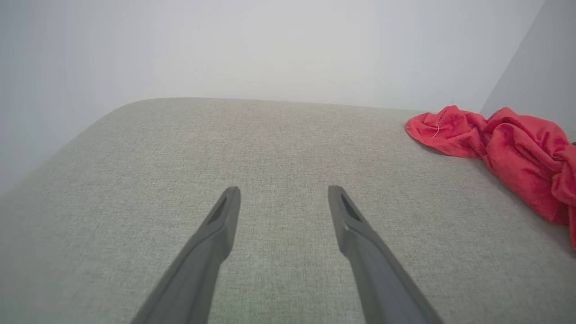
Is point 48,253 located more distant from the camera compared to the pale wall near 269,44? no
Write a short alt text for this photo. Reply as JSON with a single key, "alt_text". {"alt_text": "Two dark gripper fingers above a plain grey surface, with a crumpled red cloth on the right and pale walls behind."}
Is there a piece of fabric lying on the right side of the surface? Yes, a crumpled piece of fabric is lying on the right side.
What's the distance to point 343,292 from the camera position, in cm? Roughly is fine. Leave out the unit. 16
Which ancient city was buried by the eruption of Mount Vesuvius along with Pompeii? Herculaneum
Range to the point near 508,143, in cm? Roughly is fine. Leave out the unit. 25
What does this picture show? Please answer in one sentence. It shows a gripper's two fingers over a mostly empty grey surface, with a bunched-up red cloth lying at the right side and pale walls around it.
